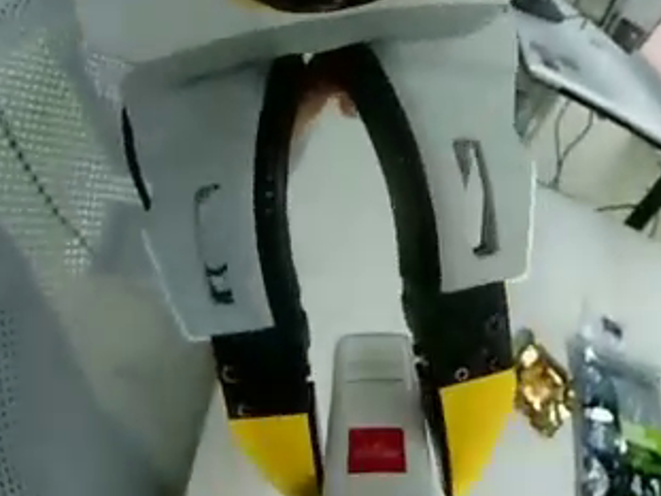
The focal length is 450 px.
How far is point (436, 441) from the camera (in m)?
0.124
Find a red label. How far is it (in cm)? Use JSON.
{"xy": [377, 450], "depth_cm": 11.5}
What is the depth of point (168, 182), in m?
0.085
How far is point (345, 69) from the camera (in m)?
0.090
